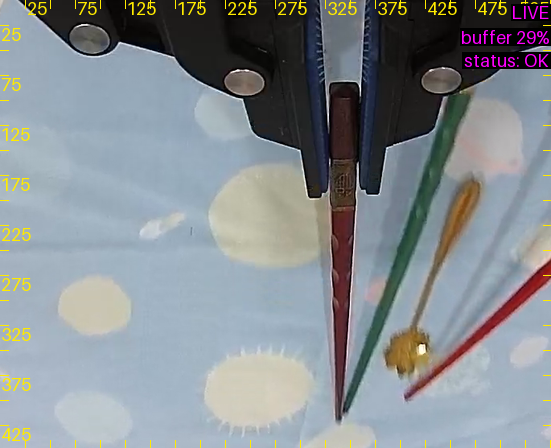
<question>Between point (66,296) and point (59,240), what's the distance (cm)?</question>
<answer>3.1 cm</answer>
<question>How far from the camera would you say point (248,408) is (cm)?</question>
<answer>27.3 cm</answer>
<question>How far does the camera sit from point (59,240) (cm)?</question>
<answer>20.0 cm</answer>
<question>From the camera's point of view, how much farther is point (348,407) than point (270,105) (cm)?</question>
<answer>19.5 cm</answer>
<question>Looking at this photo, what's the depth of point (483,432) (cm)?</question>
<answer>33.3 cm</answer>
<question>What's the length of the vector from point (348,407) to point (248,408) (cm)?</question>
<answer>6.1 cm</answer>
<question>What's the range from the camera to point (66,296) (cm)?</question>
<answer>21.5 cm</answer>
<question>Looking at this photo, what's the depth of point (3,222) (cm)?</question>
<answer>19.0 cm</answer>
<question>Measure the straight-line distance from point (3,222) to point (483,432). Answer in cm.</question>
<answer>35.0 cm</answer>
